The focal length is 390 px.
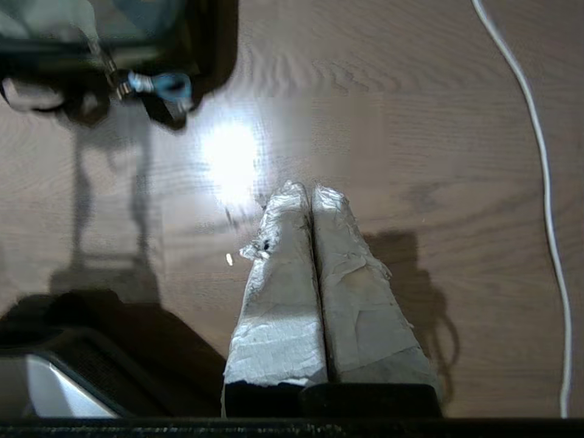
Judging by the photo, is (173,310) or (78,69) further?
(173,310)

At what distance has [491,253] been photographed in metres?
0.558

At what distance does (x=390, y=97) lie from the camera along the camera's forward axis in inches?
21.76

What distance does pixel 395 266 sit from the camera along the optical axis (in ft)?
1.851

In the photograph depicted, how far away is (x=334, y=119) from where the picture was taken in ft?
1.823

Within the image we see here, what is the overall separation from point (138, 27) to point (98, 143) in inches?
8.87

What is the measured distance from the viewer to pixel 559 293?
56.0 centimetres

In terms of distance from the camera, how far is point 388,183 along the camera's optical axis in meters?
0.558

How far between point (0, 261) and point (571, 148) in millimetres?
832

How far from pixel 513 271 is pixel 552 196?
11.4 centimetres

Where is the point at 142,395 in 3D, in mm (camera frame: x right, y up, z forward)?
(-142, -167, 365)

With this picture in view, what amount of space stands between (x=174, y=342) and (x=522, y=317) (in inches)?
19.58

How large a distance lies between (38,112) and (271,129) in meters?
0.344

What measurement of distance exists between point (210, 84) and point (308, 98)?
14.1 centimetres

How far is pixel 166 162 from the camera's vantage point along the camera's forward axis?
1.842 feet

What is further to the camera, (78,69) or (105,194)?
(105,194)

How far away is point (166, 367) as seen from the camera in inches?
22.67

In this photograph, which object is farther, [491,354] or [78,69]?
[491,354]

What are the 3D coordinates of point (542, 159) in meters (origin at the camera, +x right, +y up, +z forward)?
(0.339, 0.081, 0.548)

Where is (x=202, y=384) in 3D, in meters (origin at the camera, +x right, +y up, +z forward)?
(-0.132, -0.245, 0.576)

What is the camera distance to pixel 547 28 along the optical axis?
54.2cm
